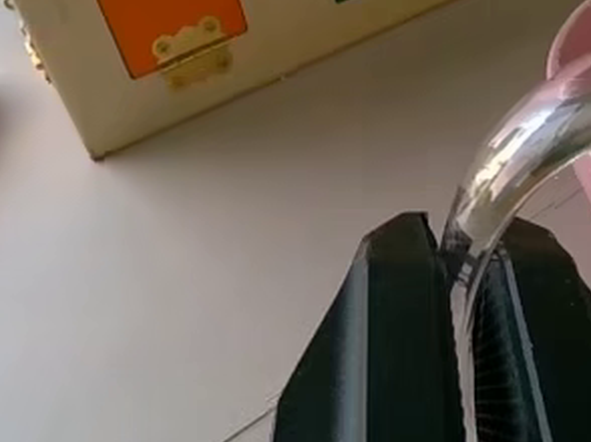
the spot at pixel (354, 280) z distance from camera: 7.7 centimeters
the spot at pixel (415, 296) z distance from camera: 7.3 centimeters
d(the spot at pixel (133, 31), the spot at pixel (354, 280)): 21.9 centimeters
camera depth of the spot at pixel (133, 31): 27.5 centimeters
measured depth of the spot at pixel (91, 113): 28.5 centimeters
far object the spot at pixel (423, 266) vs the spot at pixel (139, 83): The spot at pixel (139, 83)
est. distance the spot at pixel (159, 173) to the spot at pixel (423, 266): 21.1 centimeters
depth at the spot at pixel (159, 173): 27.8 centimeters
